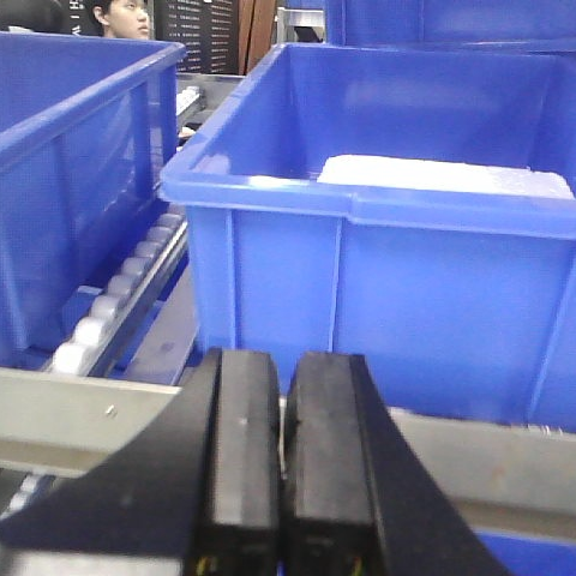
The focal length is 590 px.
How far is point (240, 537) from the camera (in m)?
0.077
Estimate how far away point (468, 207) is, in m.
0.326
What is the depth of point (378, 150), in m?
0.780
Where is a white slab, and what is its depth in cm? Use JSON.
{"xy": [443, 178], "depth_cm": 60.9}
